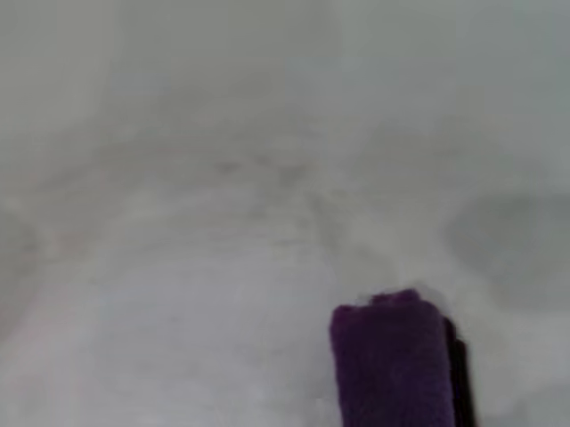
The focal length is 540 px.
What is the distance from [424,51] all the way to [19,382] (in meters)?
0.225

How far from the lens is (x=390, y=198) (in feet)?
0.774

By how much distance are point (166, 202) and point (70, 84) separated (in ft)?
0.229

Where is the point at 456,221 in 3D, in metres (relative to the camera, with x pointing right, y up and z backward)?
(0.072, -0.003, -0.235)

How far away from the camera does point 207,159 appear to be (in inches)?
9.28

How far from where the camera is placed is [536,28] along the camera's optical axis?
253 mm

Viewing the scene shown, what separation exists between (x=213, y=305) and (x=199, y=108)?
3.43 inches

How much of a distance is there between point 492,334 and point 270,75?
0.148m

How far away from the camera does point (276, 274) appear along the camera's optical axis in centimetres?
23.0

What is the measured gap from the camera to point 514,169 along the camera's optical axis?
0.240 meters

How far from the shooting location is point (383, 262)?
0.756 feet

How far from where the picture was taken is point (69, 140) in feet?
0.782

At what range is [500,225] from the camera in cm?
23.6

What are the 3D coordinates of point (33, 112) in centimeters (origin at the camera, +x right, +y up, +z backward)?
(-11.4, 4.5, -24.0)

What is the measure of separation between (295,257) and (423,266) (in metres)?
0.055

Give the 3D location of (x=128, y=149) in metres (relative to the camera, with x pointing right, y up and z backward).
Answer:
(-0.071, 0.029, -0.237)

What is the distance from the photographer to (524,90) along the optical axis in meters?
0.246

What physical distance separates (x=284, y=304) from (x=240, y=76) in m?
0.103
